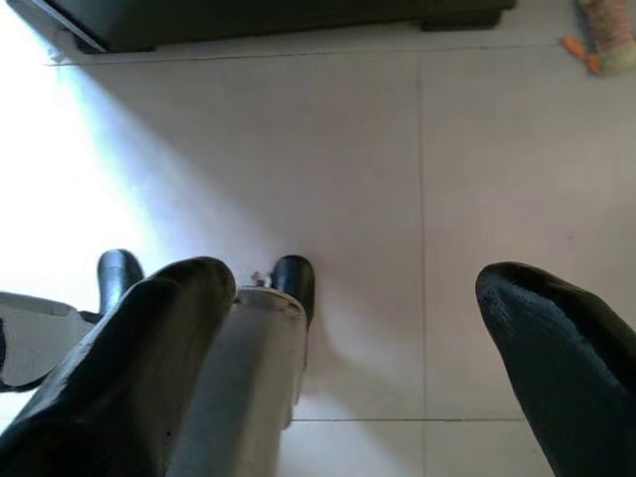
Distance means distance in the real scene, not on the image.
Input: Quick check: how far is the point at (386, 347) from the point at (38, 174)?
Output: 25.3 in
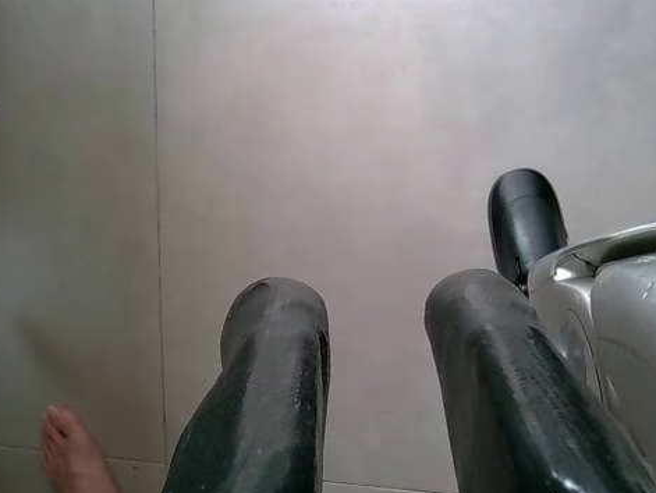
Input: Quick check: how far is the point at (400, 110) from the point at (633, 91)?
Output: 9.2 in
